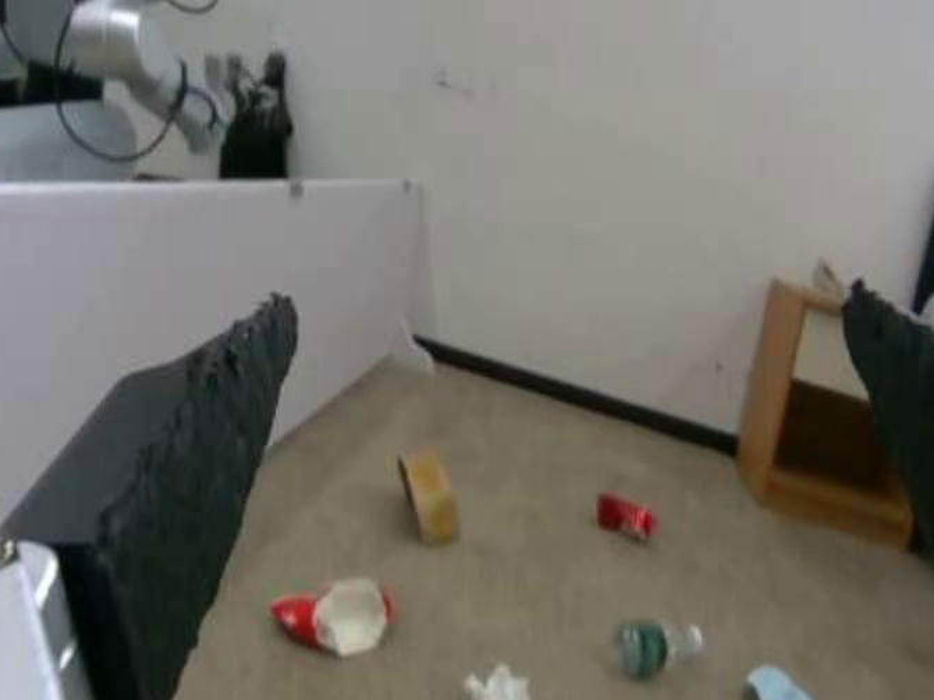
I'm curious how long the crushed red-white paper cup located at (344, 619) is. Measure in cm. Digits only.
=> 14.2
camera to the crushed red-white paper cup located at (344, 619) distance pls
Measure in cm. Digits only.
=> 93.2
